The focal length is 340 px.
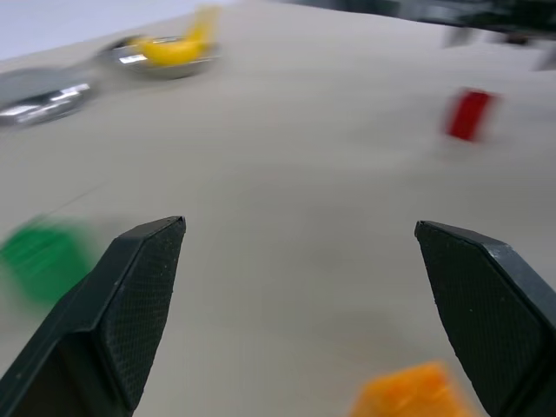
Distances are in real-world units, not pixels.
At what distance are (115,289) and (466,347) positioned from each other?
0.241 feet

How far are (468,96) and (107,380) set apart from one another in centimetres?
34.6

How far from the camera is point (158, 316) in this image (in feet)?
0.262

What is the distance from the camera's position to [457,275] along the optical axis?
0.080 m

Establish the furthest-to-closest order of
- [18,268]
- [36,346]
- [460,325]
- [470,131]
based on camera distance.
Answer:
[470,131] → [18,268] → [460,325] → [36,346]

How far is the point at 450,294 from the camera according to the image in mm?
82

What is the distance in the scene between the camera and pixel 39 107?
14.42 inches

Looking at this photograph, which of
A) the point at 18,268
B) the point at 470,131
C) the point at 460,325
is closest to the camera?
the point at 460,325

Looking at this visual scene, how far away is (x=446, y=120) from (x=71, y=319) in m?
0.379

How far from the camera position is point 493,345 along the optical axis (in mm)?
67

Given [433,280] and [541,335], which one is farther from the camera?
[433,280]

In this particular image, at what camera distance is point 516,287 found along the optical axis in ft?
0.208

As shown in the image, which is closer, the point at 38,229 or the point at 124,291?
the point at 124,291

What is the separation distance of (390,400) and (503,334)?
7.1cm

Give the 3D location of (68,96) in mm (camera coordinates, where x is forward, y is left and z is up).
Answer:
(386, 239, 129)

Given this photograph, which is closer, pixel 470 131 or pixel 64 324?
pixel 64 324

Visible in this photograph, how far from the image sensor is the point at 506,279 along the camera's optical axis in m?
0.065

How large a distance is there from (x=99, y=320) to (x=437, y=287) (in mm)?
78

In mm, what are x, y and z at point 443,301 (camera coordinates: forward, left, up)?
(85, -42, -23)

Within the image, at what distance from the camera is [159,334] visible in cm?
8.1

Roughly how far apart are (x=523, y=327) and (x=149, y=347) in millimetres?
74

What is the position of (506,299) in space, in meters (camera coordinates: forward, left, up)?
(0.064, -0.043, -0.017)

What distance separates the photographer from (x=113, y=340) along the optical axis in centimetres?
5.9
